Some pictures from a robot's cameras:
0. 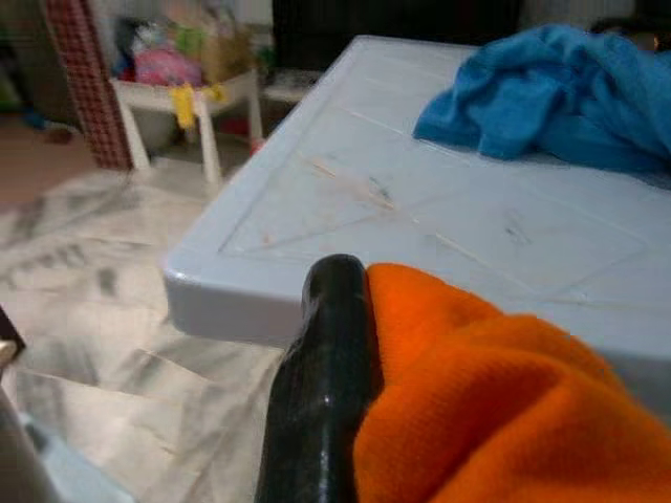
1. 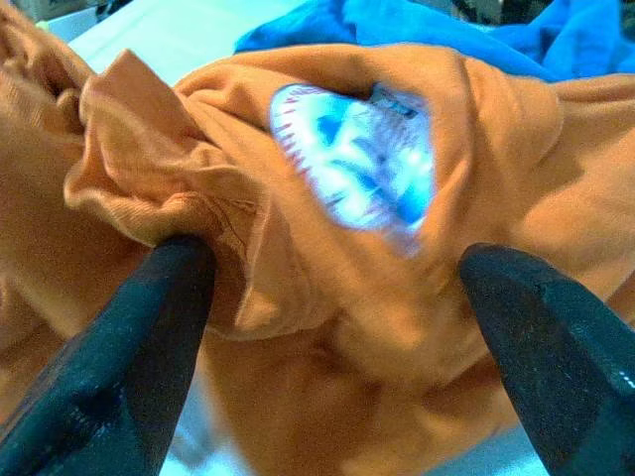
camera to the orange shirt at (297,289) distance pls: 97 millimeters
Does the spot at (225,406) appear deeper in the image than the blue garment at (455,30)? No
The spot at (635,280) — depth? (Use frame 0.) 236 millimeters
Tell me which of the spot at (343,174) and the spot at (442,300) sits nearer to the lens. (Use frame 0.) The spot at (442,300)
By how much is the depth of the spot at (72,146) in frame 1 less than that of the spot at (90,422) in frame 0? 827 millimeters
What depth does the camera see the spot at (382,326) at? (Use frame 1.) 100 millimeters
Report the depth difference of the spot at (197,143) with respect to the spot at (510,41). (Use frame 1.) -135 millimeters
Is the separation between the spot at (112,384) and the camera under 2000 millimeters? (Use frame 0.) Yes
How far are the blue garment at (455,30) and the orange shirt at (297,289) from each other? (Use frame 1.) 182 millimeters
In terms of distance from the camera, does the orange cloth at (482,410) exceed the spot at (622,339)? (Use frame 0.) No
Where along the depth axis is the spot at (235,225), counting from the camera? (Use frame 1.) 96 millimeters
